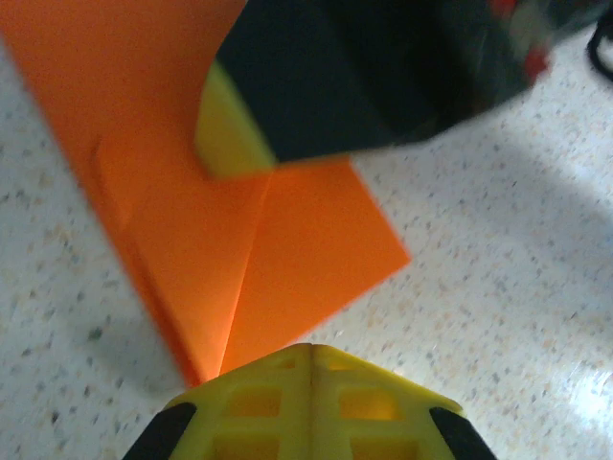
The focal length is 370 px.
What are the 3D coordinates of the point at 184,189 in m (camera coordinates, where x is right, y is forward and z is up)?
(-0.044, 0.133, 0.014)

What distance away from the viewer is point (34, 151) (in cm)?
12.0

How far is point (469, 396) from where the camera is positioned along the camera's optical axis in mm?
149

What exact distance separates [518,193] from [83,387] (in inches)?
8.25

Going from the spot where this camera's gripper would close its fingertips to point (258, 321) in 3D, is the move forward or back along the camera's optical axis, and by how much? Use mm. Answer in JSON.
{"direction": "forward", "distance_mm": 36}

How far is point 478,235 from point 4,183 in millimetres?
188

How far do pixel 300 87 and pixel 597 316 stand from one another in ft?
0.64

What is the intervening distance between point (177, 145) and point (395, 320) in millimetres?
107

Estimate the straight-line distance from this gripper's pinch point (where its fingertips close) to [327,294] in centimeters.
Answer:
4.9

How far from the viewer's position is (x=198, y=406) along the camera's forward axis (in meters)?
0.06

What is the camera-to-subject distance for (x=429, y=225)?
0.17m

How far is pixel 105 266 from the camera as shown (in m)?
0.12

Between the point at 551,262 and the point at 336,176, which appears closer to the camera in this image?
the point at 336,176

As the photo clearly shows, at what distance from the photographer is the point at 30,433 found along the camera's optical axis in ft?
0.33

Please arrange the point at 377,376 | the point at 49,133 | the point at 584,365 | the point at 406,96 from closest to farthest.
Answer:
1. the point at 377,376
2. the point at 406,96
3. the point at 49,133
4. the point at 584,365

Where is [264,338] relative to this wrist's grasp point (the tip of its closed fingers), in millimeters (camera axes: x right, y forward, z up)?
(-16, 35, -3)

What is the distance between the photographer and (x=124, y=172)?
12.8cm

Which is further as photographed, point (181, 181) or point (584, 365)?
point (584, 365)

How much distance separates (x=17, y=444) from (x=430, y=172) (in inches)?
7.05

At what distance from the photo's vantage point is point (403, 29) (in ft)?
0.29

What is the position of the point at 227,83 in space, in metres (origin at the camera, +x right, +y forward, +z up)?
(-0.022, 0.105, 0.041)

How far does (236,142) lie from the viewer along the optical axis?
0.365 feet

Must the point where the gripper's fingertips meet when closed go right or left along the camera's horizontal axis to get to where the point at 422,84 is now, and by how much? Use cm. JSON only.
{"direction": "right", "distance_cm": 2.7}

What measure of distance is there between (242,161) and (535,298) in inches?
6.11

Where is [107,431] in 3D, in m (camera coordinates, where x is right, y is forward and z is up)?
(-0.057, 0.105, -0.058)

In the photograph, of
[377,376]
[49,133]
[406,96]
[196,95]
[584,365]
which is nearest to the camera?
[377,376]

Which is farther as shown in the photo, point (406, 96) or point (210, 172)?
point (210, 172)
